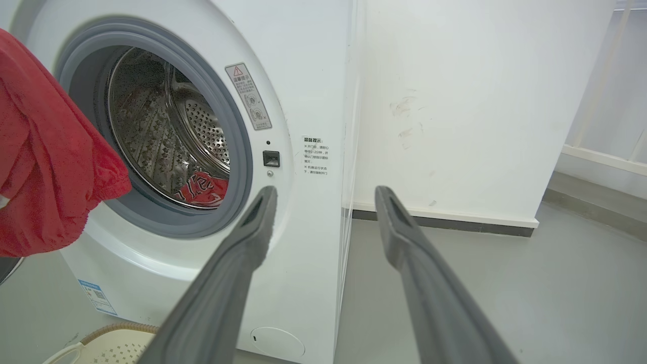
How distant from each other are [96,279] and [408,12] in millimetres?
1060

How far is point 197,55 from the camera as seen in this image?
29.7cm

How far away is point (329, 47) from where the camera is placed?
0.817 ft

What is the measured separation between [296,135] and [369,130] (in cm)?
63.9

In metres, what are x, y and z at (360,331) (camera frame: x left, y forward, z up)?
(-0.096, 0.609, -0.378)

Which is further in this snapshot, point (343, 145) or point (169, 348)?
point (343, 145)

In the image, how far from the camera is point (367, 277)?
76.3 cm

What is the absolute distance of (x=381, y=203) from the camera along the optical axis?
0.100 metres

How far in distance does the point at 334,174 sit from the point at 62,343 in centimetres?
79.7

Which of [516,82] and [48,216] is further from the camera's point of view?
[516,82]

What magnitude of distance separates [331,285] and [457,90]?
0.718 metres

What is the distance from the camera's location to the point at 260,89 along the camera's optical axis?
0.980 feet

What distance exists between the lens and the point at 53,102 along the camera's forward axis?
0.220m

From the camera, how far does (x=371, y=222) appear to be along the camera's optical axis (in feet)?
3.335

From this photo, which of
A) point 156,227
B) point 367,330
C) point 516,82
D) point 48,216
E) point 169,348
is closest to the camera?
point 169,348

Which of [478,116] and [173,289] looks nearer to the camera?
[173,289]

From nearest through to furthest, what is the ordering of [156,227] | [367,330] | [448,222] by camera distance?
[156,227], [367,330], [448,222]

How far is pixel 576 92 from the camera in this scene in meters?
0.698

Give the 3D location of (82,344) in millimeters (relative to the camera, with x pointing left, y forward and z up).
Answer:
(429, 418, -297)

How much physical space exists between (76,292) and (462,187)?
128.1 cm

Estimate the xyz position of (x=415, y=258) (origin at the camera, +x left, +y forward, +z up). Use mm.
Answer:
(-29, 76, -24)

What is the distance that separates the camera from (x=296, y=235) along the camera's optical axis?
0.362 metres

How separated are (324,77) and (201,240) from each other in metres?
0.352
